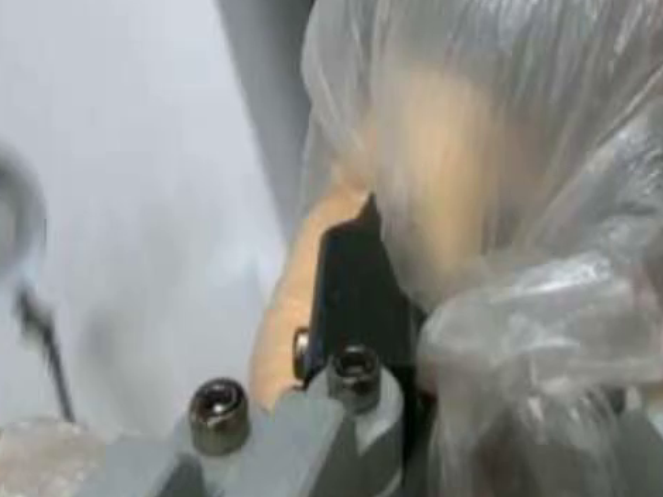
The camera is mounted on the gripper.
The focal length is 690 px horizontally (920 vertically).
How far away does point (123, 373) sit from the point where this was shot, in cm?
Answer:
103.8 centimeters
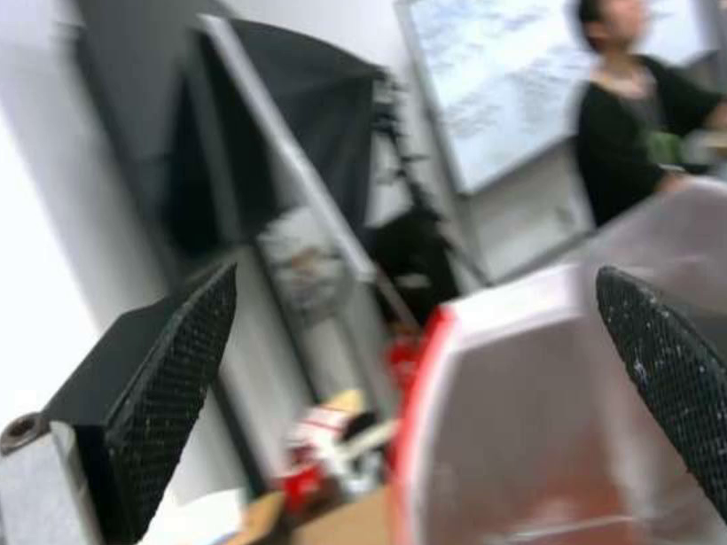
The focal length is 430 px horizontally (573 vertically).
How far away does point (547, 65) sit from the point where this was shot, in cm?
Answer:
228.4 centimeters
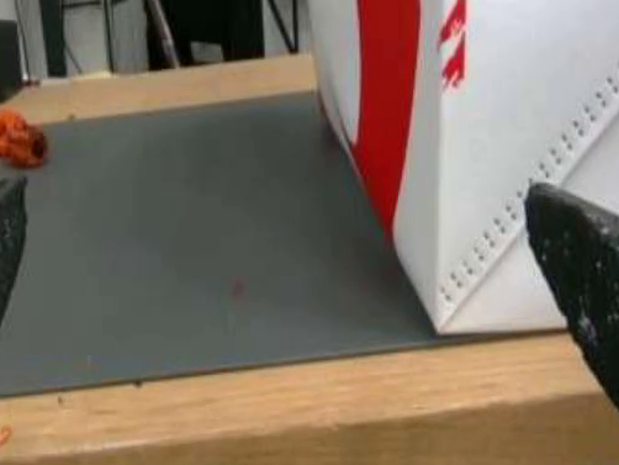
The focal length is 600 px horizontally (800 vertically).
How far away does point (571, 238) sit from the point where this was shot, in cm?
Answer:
11.4 centimeters
